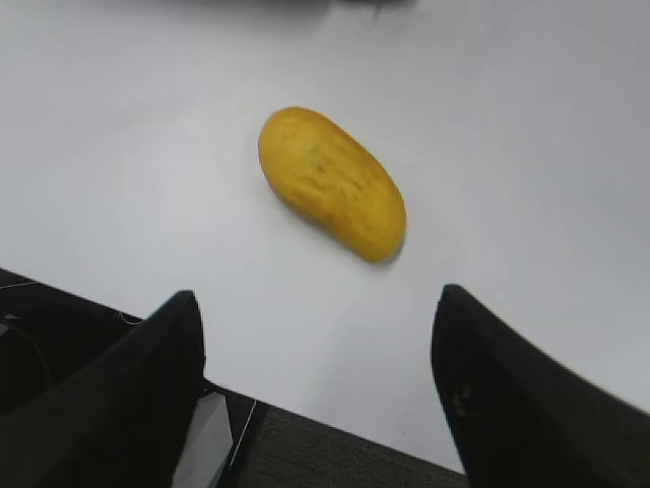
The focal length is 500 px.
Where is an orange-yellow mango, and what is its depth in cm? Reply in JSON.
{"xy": [332, 183], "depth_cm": 29.5}
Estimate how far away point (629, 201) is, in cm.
35.8
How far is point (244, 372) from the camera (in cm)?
33.1
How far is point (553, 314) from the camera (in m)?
0.347
